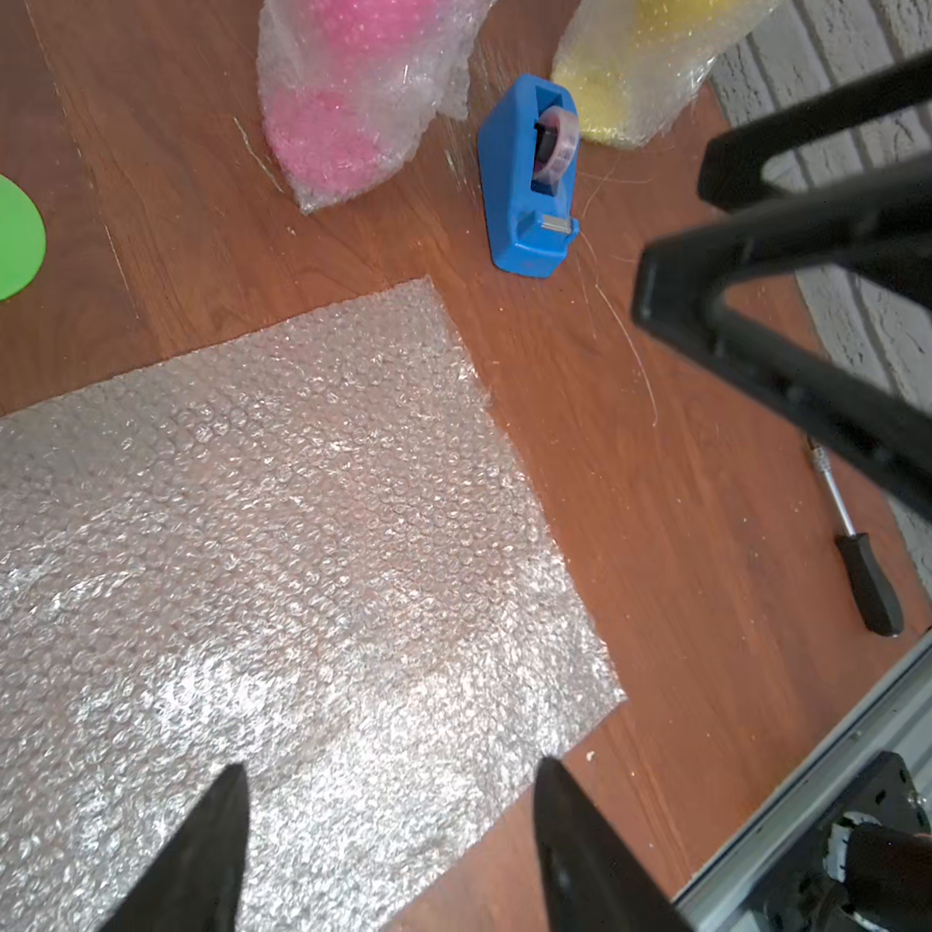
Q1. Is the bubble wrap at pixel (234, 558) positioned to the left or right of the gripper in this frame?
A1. Left

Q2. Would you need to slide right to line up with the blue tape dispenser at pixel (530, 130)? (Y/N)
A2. Y

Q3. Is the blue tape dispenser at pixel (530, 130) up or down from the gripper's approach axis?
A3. Up

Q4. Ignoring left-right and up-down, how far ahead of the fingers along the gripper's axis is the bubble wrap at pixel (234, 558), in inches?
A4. 6.6 in

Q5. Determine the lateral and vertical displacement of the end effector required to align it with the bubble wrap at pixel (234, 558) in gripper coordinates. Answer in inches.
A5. Left 3.4 in, down 2.8 in

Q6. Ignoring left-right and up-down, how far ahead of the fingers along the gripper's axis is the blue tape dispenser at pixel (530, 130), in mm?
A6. 341 mm

